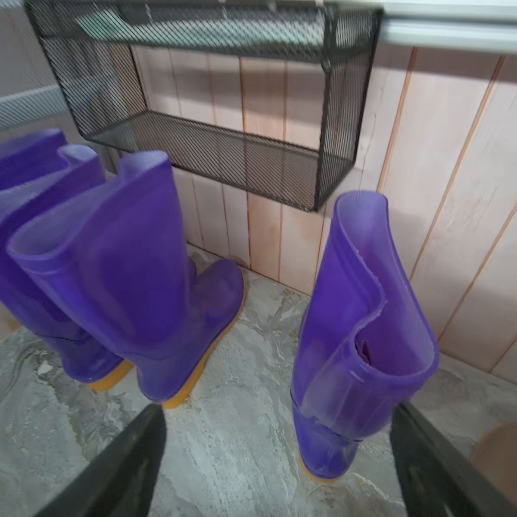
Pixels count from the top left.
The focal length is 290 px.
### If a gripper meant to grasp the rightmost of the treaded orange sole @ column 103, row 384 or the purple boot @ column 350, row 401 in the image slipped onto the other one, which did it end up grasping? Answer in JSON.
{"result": "the treaded orange sole"}

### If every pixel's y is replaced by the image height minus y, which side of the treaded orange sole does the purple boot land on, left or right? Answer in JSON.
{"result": "right"}

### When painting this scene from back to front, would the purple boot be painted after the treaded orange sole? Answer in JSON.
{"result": "yes"}

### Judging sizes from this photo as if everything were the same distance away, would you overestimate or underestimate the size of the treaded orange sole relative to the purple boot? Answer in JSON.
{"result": "underestimate"}

